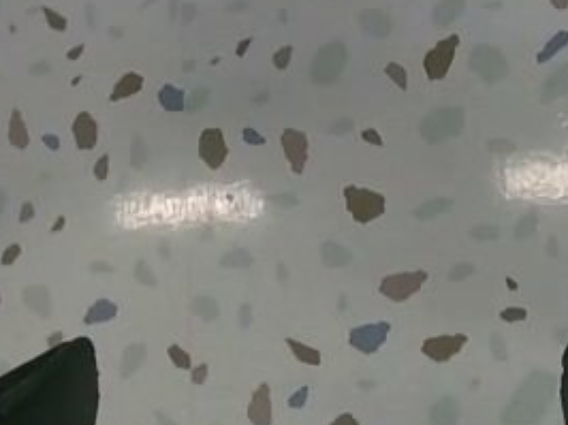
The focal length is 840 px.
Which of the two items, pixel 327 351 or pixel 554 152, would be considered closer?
pixel 554 152

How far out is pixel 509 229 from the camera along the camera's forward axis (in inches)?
13.18

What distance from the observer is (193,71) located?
1.306ft

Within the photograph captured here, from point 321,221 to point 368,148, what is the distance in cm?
3.7

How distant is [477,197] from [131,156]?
0.166 m

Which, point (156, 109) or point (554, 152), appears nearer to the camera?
point (554, 152)

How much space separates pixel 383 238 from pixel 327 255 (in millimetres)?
26

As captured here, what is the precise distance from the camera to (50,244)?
422 mm

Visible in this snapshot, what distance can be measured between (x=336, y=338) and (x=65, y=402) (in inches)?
9.21

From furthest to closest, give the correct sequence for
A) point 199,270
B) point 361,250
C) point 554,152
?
point 199,270
point 361,250
point 554,152

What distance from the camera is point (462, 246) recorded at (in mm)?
341

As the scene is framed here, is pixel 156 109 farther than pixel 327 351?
Yes

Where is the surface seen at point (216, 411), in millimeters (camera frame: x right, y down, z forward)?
(-30, 90, 379)

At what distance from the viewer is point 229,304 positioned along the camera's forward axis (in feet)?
1.249

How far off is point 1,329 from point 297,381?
0.163 meters

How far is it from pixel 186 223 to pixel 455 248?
12.6 cm

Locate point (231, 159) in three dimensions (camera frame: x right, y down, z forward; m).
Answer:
(-0.023, -0.024, 0.386)

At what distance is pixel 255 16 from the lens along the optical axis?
38.8 cm

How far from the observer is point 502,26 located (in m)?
0.343

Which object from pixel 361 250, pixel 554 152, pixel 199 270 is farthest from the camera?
pixel 199 270

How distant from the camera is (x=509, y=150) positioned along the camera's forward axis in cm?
33.7

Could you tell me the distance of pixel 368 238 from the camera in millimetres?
358

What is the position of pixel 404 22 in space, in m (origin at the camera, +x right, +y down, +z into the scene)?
(0.052, -0.080, 0.360)
